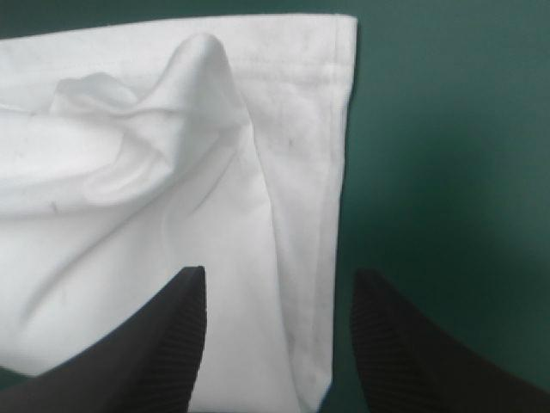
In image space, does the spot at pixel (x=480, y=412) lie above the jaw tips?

No.

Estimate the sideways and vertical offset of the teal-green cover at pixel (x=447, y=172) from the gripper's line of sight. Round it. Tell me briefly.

2 inches right and 1 inch up, roughly.

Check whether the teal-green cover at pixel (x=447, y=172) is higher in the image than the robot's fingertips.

Yes.

